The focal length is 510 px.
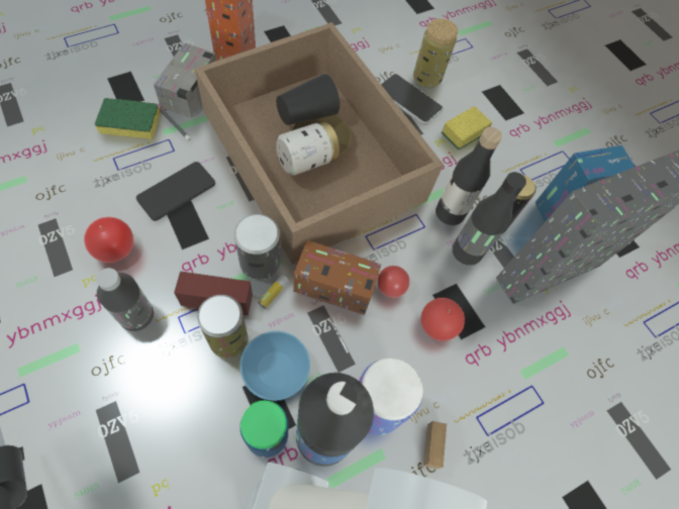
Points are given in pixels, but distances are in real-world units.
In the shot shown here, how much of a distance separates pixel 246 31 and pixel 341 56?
210 millimetres

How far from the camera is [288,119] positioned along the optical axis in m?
0.98

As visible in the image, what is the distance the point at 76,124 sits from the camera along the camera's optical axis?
102.2cm

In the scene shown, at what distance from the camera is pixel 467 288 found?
3.065 feet

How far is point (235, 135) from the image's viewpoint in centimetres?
89.4

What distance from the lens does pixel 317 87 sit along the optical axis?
3.212 ft

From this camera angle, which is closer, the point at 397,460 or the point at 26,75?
the point at 397,460

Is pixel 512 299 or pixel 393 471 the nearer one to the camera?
pixel 393 471

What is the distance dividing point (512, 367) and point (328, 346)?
314 mm

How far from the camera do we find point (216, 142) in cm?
103.2

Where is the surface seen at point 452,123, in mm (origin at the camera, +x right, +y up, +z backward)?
(232, 270, -1063)

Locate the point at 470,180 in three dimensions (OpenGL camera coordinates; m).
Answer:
(0.219, 0.125, -0.864)

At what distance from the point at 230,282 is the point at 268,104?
44.5 cm

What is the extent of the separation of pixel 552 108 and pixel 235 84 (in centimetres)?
69.5

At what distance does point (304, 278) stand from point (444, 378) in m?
0.29

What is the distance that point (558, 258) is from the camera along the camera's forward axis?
0.77 m

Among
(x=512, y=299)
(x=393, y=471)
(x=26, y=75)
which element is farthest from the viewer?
(x=26, y=75)

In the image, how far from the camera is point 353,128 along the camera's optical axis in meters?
1.07

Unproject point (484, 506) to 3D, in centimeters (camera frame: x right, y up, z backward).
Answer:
(10.1, -17.6, -36.1)

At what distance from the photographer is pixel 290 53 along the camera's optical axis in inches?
40.82

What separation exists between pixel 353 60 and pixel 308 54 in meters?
0.12

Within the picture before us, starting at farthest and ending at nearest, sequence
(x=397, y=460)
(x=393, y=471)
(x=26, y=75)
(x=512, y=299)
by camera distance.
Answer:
1. (x=26, y=75)
2. (x=512, y=299)
3. (x=397, y=460)
4. (x=393, y=471)
